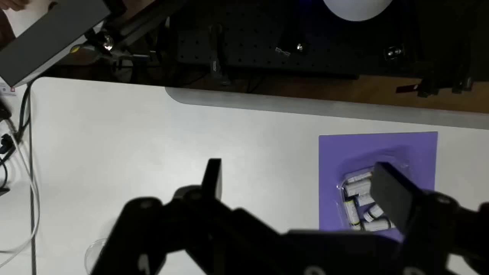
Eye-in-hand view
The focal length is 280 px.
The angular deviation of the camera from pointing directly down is 9 deg.
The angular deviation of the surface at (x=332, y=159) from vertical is 89 deg.
